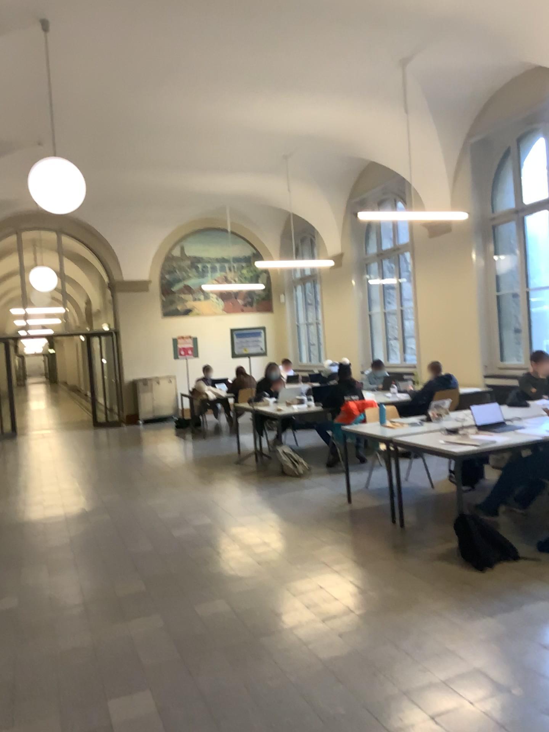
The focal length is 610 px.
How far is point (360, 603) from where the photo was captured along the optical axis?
137 inches

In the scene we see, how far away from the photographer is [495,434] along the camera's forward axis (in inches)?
178

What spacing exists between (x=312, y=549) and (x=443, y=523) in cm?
114

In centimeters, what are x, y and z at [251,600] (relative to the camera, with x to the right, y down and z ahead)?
(-13, 144, 361)

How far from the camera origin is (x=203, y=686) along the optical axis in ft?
9.06

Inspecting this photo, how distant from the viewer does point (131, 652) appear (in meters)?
3.11

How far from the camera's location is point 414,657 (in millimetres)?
2877

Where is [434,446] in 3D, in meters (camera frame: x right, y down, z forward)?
(1.17, 0.64, 4.41)

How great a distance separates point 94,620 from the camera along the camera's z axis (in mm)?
3500

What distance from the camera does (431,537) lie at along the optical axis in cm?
447

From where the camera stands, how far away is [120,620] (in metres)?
3.48

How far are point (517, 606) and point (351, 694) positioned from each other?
3.99 ft

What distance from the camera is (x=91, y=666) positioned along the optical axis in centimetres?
300

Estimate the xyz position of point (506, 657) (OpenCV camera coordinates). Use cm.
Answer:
(108, 139, 281)
